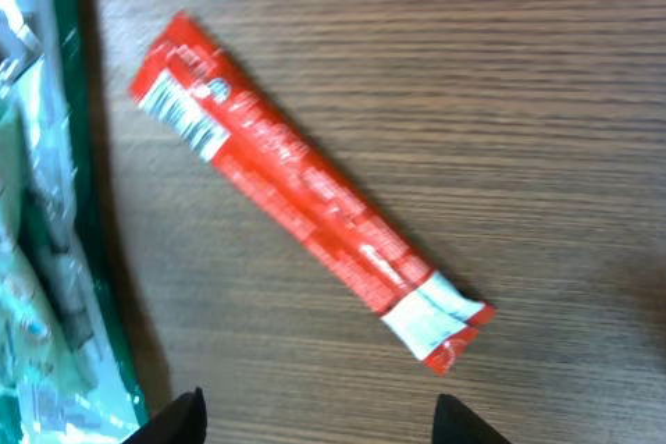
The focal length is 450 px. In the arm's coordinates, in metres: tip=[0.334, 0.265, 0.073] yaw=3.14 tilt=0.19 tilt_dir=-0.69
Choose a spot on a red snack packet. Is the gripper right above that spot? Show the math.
Red snack packet: pixel (193, 91)
Where the gripper would land: (347, 285)
Error right in the image ≈ -0.053 m
Error up in the image ≈ 0.067 m
Image right, in the arm's axes = (cos(yaw), sin(yaw)) = (cos(3.14), sin(3.14)) = (-1.000, 0.002)
Image up, in the arm's axes = (-sin(yaw), cos(yaw)) = (-0.002, -1.000)
Move = error right × image right + error up × image up = -0.053 × (-1.000, 0.002) + 0.067 × (-0.002, -1.000) = (0.053, -0.067) m
Goal = tip + move = (0.334, 0.265) + (0.053, -0.067) = (0.387, 0.198) m
Length of the move = √(0.053² + (-0.067)²) = 0.085 m
Lined up (within 0.02 m)? 0.085 ≥ 0.02, so no
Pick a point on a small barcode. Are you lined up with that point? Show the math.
Small barcode: pixel (170, 105)
Where the gripper would land: (347, 285)
Error right in the image ≈ -0.062 m
Error up in the image ≈ 0.062 m
Image right, in the arm's axes = (cos(yaw), sin(yaw)) = (cos(3.14), sin(3.14)) = (-1.000, 0.002)
Image up, in the arm's axes = (-sin(yaw), cos(yaw)) = (-0.002, -1.000)
Move = error right × image right + error up × image up = -0.062 × (-1.000, 0.002) + 0.062 × (-0.002, -1.000) = (0.062, -0.062) m
Goal = tip + move = (0.334, 0.265) + (0.062, -0.062) = (0.396, 0.203) m
Length of the move = √(0.062² + (-0.062)²) = 0.088 m
Lined up (within 0.02 m)? 0.088 ≥ 0.02, so no
